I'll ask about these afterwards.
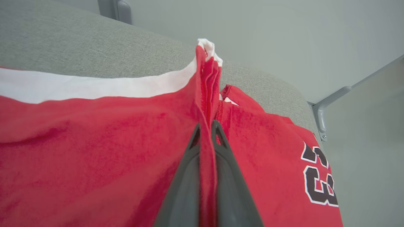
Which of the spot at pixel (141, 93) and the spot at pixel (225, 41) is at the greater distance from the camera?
the spot at pixel (225, 41)
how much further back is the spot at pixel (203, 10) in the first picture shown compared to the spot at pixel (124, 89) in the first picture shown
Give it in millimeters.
approx. 293mm
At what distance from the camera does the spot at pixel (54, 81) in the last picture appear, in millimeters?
approx. 170mm
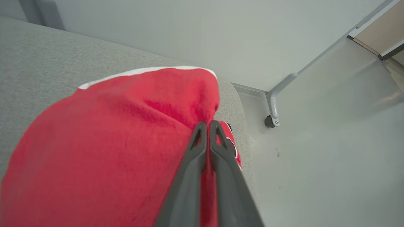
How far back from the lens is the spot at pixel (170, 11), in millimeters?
approx. 484mm
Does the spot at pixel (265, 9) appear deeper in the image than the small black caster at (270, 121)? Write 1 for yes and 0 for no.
0
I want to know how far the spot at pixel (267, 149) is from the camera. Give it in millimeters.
approx. 775mm
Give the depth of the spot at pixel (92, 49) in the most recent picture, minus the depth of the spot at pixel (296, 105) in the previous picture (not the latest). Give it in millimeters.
-68mm
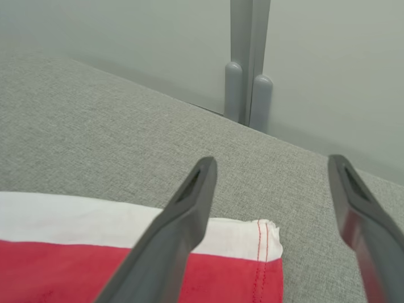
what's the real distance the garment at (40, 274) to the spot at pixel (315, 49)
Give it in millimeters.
approx. 452mm
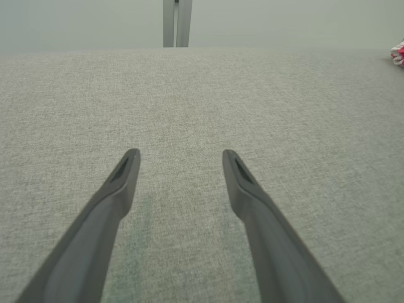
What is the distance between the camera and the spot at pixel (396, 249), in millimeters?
approx. 134mm
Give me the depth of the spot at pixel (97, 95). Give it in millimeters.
approx. 189mm
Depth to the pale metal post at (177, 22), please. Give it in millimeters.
approx. 582mm
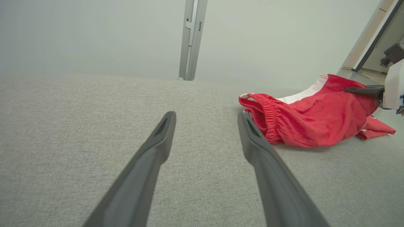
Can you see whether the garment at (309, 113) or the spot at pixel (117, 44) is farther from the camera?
the spot at pixel (117, 44)
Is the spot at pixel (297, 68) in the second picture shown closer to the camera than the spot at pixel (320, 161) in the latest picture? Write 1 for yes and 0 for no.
0
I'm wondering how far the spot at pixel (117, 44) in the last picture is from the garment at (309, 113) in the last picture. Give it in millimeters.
approx. 711mm
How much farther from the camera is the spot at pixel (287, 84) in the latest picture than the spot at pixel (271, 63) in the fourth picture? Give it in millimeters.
634mm
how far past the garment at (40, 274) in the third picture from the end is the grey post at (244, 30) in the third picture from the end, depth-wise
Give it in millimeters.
approx. 316mm
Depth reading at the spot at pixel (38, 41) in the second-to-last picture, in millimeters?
approx. 491mm
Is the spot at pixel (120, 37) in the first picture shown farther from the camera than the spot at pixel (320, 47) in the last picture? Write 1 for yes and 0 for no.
0
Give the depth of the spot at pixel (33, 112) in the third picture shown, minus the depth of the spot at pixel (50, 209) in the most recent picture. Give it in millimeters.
159mm
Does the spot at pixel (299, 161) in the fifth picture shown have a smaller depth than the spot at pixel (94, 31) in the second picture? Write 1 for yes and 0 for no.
1
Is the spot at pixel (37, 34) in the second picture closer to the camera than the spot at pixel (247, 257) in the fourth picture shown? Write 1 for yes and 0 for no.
0
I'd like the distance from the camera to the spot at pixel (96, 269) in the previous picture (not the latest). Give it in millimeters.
approx. 60mm
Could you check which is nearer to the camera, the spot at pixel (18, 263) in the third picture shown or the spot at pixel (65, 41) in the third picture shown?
the spot at pixel (18, 263) in the third picture shown
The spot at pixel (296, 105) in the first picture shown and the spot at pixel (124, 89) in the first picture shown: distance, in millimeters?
approx. 319mm
